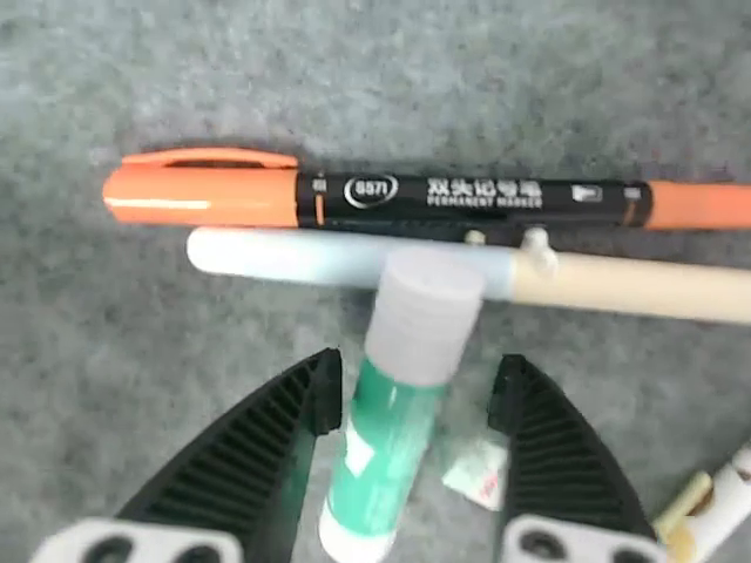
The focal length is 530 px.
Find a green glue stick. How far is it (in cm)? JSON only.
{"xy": [428, 299], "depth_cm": 9.6}
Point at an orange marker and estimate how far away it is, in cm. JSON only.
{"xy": [181, 187], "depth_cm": 10.9}
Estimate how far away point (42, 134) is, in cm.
11.5
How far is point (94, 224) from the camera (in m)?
0.121
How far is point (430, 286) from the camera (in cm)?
9.7
